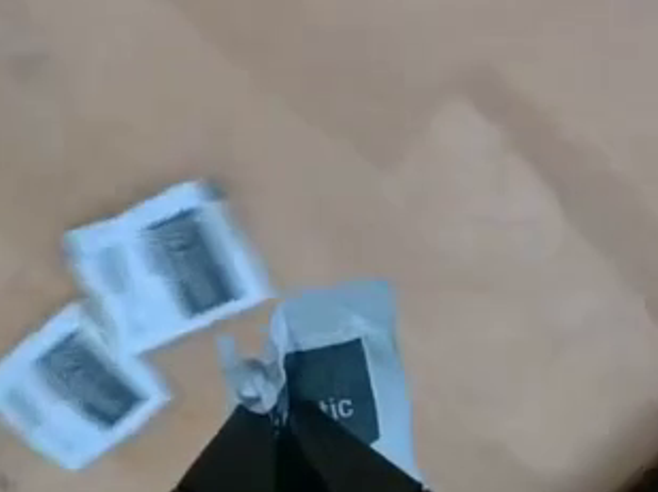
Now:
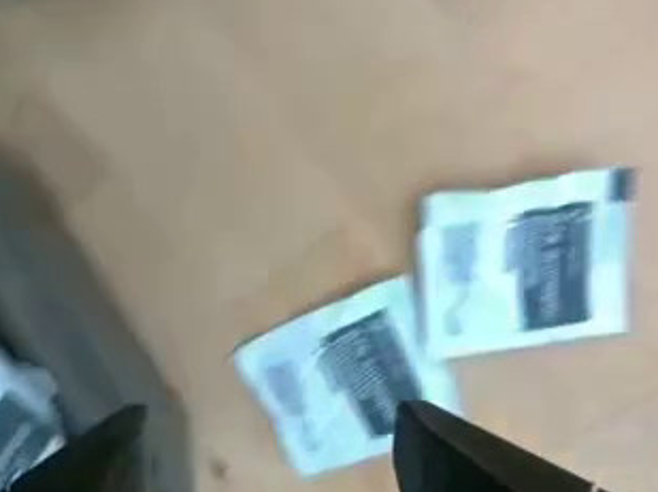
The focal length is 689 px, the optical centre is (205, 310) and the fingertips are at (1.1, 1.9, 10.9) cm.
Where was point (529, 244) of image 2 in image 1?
[159, 250]
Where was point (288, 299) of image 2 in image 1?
[2, 336]
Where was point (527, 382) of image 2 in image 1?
[213, 356]
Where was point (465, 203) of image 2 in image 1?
[98, 231]
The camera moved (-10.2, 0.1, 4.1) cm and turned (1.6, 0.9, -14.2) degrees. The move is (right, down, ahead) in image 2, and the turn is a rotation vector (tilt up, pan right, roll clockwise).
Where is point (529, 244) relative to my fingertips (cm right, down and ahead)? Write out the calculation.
In image 1: (159, 250)
Lens distortion: small
With the camera's turn undone = (159, 250) rotated by (-1.6, -0.9, 14.2) degrees = (162, 258)
Parallax in x = 162 - 529 = -367 px
Pixels from centre = 162 - 205 = -43 px
Depth = (focal length * move right - pixels from centre * move ahead) / parallax = (689 * (-10.2) - (-43) * 4.1) / (-367) = (-7027.8 - (-176.3)) / (-367) = -6851.5 / (-367) = 18.7 cm
Right of the camera = (x - centre x) * depth / focal length = (529 - 205) * 18.7 / 689 = 8.8 cm
Down from the camera = (y - centre y) * depth / focal length = (244 - 310) * 18.7 / 689 = -1.8 cm
From the fingertips = (right, down, depth) - fingertips = (8.8, -1.8, 18.7) - (1.1, 1.9, 10.9) = (7.7, -3.7, 7.8) cm
Between the fingers? no
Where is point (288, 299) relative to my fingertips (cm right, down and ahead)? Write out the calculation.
In image 1: (2, 336)
Lens distortion: small
With the camera's turn undone = (2, 336) rotated by (-1.6, -0.9, 14.2) degrees = (-12, 303)
Parallax in x = -12 - 288 = -300 px
Pixels from centre = -12 - 205 = -217 px
Depth = (focal length * move right - pixels from centre * move ahead) / parallax = (689 * (-10.2) - (-217) * 4.1) / (-300) = (-7027.8 - (-889.7)) / (-300) = -6138.1 / (-300) = 20.5 cm
Right of the camera = (x - centre x) * depth / focal length = (288 - 205) * 20.5 / 689 = 2.5 cm
Down from the camera = (y - centre y) * depth / focal length = (299 - 310) * 20.5 / 689 = -0.3 cm
From the fingertips = (right, down, depth) - fingertips = (2.5, -0.3, 20.5) - (1.1, 1.9, 10.9) = (1.4, -2.2, 9.6) cm
Between the fingers? no
